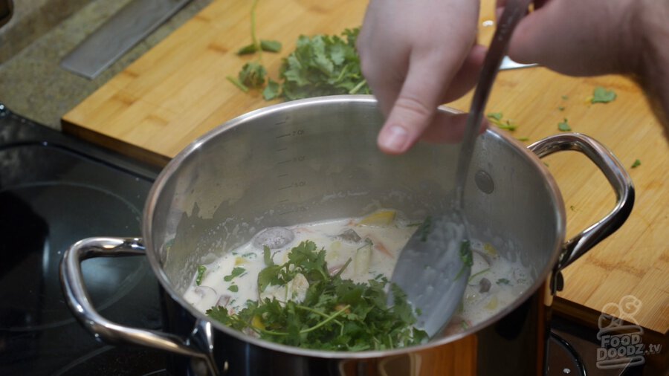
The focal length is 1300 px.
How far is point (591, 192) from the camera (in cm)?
93.0
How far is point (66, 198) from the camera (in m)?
0.97
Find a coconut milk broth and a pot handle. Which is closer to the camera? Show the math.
Coconut milk broth: at (362, 267), depth ~ 85.9 cm
Pot handle: at (612, 177), depth ~ 76.1 cm
Compare the depths: 76.1 < 85.9
Answer: pot handle
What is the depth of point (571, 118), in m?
1.00
